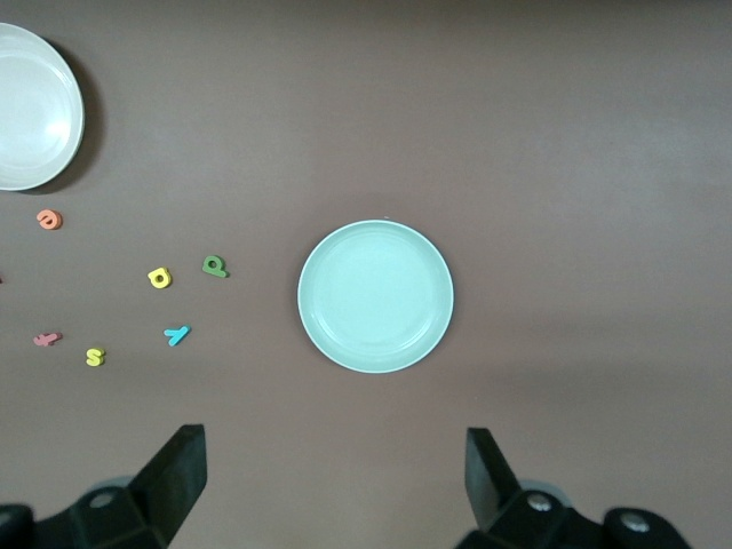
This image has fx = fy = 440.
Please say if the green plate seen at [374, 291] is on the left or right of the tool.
right

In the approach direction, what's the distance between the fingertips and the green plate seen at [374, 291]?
16.6 inches

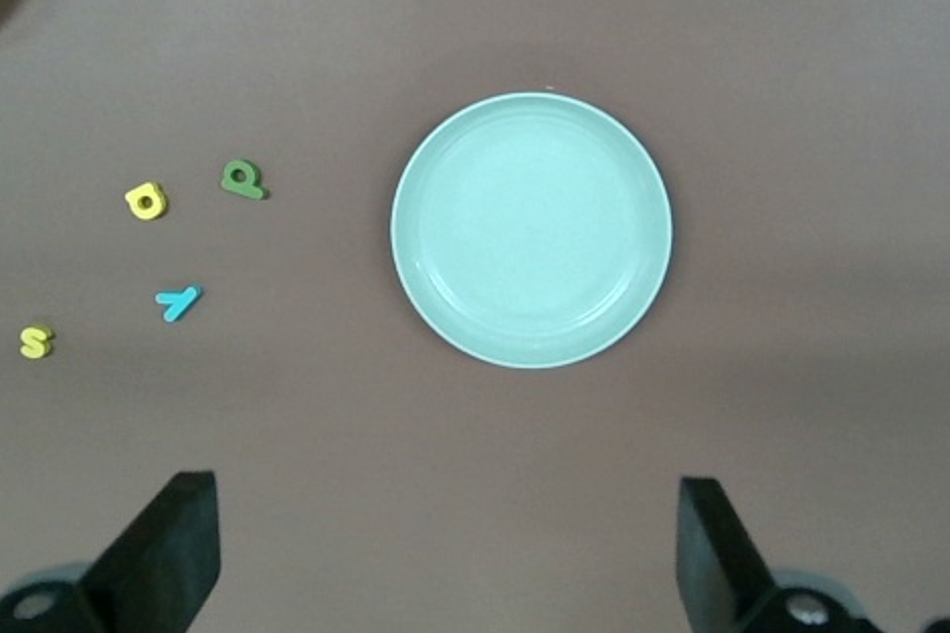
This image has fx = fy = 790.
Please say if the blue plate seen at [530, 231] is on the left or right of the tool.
right

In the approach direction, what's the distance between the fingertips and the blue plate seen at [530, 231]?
16.2 inches

